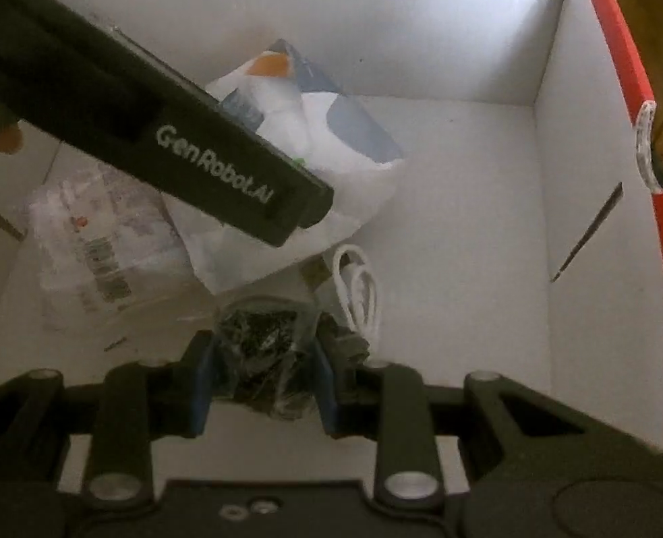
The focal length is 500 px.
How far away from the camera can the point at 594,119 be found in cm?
15.5

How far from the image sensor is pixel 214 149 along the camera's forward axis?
88 mm

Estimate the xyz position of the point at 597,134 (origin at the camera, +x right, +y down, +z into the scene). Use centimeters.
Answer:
(9.4, -4.4, 15.3)

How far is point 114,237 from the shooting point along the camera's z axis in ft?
0.613

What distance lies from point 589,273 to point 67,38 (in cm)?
16.8

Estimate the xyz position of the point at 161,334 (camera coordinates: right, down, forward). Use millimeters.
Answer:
(-72, 29, 207)

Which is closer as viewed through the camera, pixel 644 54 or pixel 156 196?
pixel 156 196

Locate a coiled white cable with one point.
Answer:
(358, 290)

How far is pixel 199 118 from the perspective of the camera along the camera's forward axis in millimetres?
83

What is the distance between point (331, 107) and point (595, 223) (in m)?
0.113

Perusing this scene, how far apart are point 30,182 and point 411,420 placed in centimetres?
25.1

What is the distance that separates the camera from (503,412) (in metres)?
0.079

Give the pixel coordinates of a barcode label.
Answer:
(102, 250)

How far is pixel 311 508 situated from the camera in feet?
0.185

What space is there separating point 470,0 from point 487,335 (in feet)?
0.470

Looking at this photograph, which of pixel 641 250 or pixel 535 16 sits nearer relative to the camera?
pixel 641 250

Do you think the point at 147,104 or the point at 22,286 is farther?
the point at 22,286

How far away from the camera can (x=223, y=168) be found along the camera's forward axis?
0.300 ft

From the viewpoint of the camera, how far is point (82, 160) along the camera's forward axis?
254 millimetres
